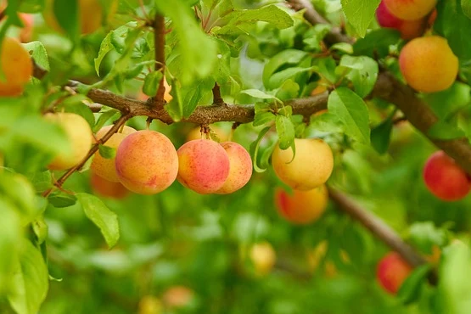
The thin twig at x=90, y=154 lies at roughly 0.590 metres from the camera.
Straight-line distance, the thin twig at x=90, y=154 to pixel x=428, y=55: 0.268 metres.
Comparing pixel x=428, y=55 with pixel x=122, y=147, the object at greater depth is pixel x=428, y=55.
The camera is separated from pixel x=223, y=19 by 0.584 metres.
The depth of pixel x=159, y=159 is 0.576 metres.
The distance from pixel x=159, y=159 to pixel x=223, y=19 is 0.087 metres.
